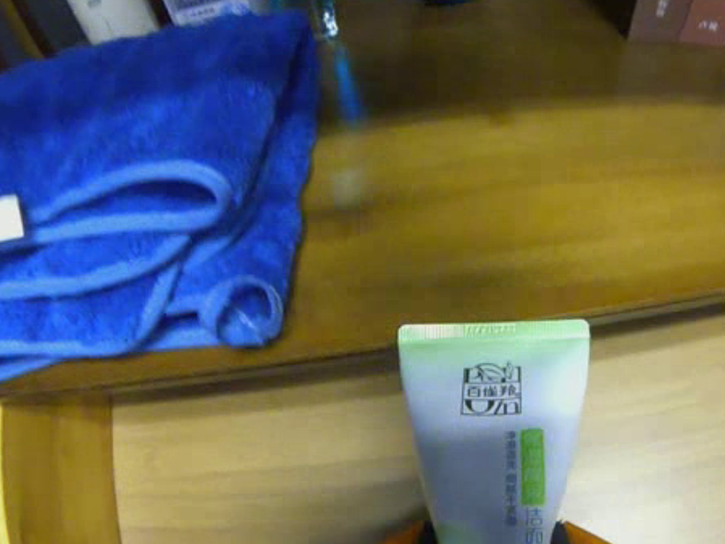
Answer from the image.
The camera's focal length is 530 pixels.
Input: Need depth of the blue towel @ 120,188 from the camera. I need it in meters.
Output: 0.17 meters.
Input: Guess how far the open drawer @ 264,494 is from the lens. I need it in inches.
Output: 11 inches.
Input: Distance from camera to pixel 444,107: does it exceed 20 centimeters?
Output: Yes.
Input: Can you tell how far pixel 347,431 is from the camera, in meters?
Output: 0.28 meters.
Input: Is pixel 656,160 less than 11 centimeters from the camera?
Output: No.
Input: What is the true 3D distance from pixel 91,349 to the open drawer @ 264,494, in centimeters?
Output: 15 centimeters.
